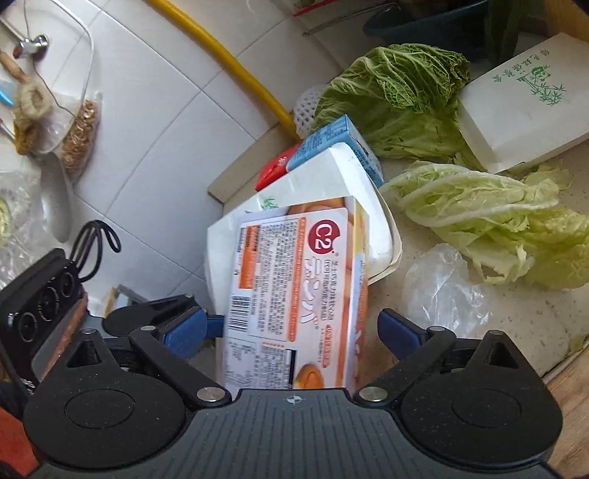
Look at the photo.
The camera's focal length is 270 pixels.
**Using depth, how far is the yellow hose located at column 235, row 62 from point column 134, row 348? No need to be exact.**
Approximately 38 centimeters.

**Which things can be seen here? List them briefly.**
Printed box, cabbage leaves, white containers, clear plastic bag, yellow tube, black gripper

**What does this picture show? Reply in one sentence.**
A black gripper faces a printed food box on a cluttered kitchen counter, with leafy cabbage, white containers and a tiled wall behind.

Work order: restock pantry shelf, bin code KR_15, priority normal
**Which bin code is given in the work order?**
KR_15

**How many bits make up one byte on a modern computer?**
Eight bits

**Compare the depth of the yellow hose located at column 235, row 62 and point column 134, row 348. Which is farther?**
The farther one is the yellow hose located at column 235, row 62.

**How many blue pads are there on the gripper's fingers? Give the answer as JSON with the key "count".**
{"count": 2}

